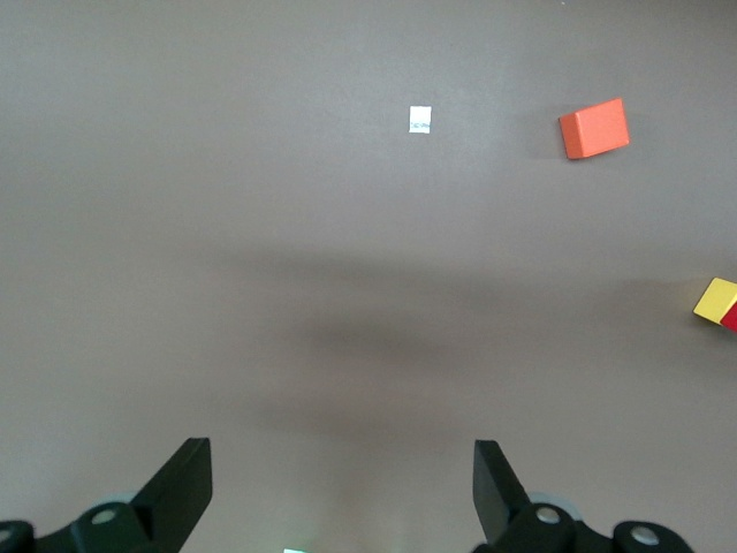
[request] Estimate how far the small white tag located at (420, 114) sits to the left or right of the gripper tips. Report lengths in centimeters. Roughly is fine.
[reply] 7 cm to the right
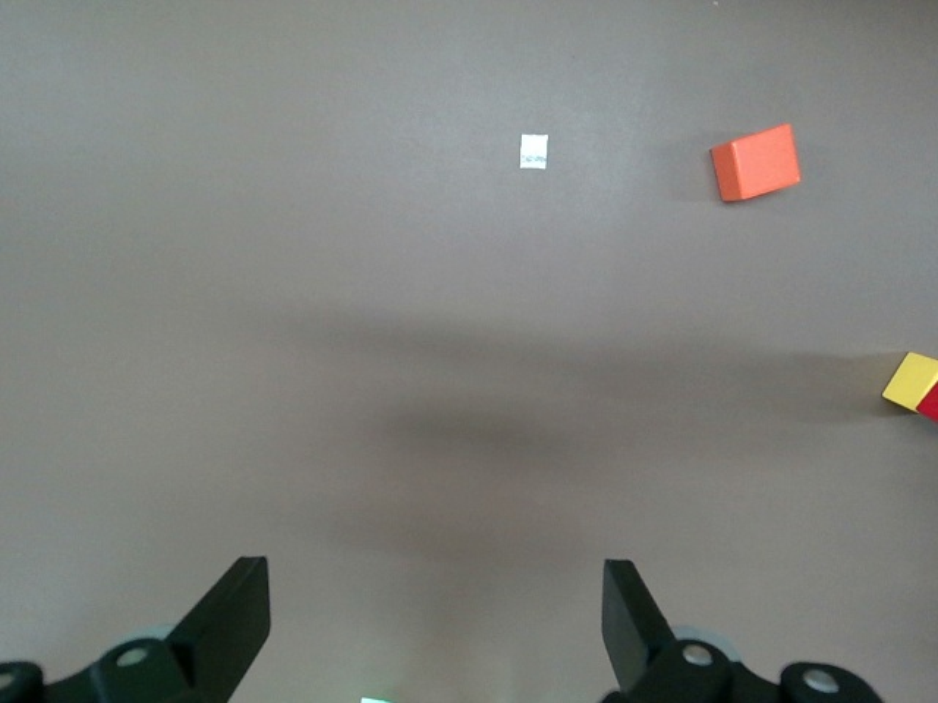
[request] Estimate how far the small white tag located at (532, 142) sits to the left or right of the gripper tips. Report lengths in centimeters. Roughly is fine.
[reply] 6 cm to the right
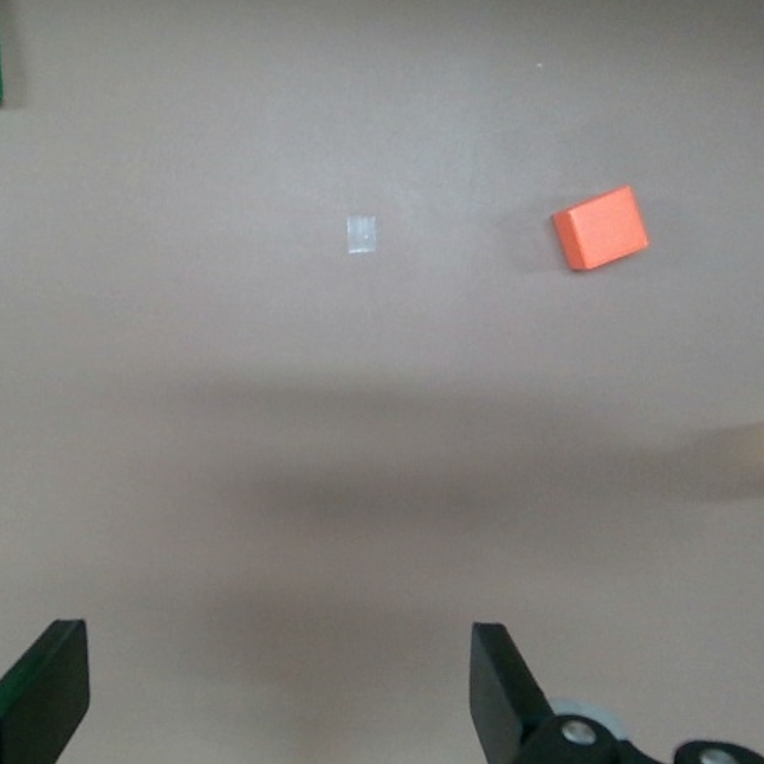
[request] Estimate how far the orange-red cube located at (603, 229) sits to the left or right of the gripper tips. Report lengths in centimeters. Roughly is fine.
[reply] 23 cm to the right
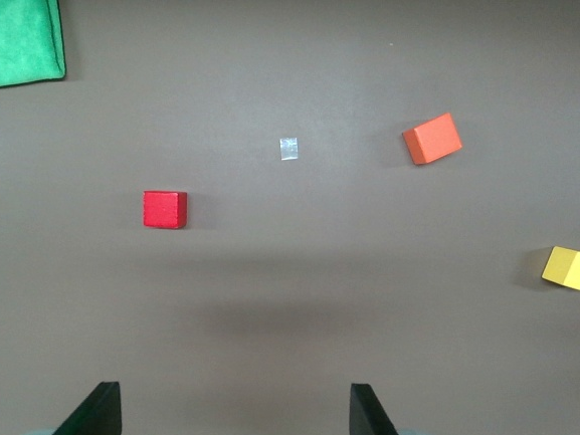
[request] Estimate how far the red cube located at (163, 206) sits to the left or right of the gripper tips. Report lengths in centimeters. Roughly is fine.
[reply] 12 cm to the left
